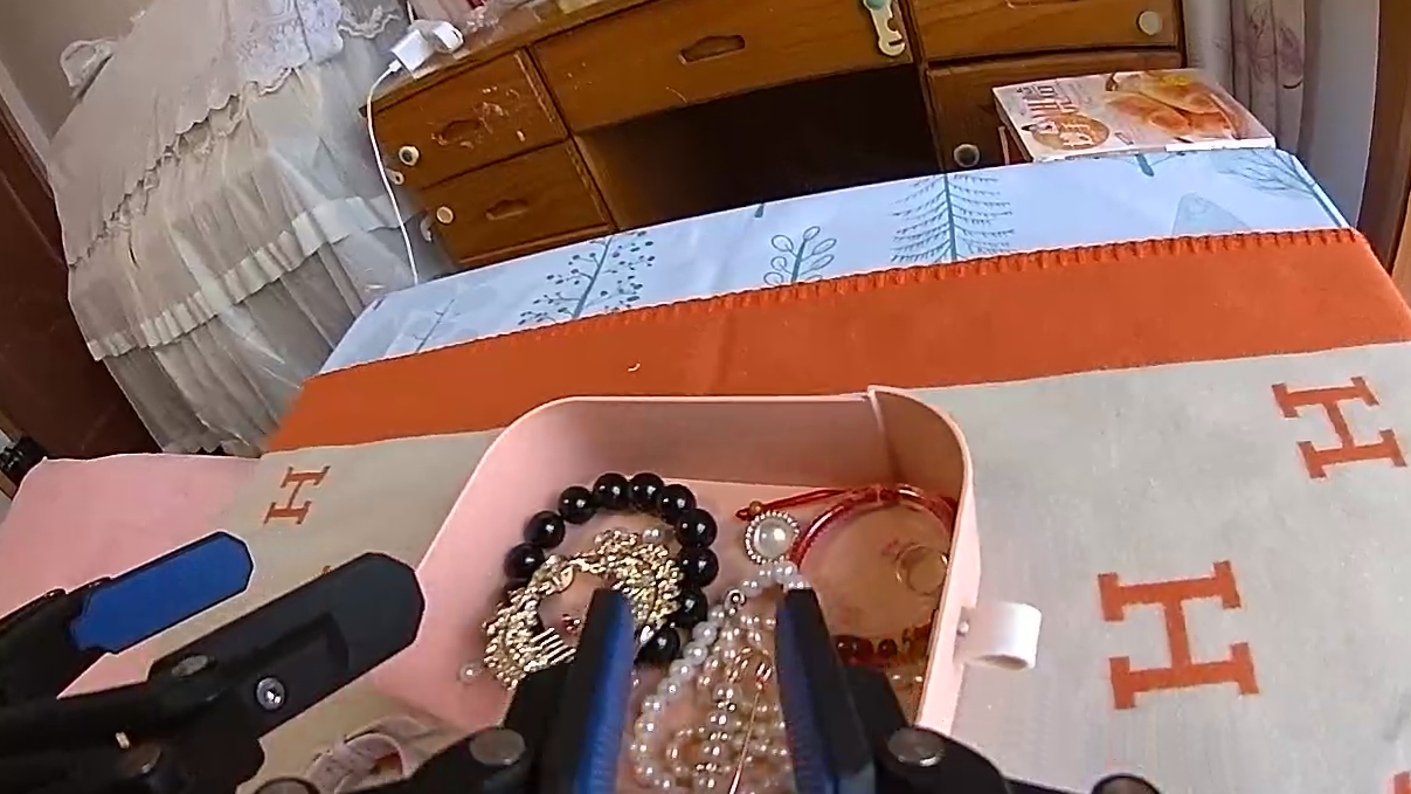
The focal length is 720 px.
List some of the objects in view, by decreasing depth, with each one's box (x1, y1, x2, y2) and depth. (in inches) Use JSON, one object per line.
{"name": "book", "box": [992, 69, 1274, 161], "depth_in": 20.1}
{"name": "pink jewelry box", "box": [372, 388, 980, 731], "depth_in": 10.0}
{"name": "black bead bracelet", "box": [503, 472, 720, 667], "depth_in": 9.7}
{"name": "red bracelet", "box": [736, 484, 956, 667], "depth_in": 7.6}

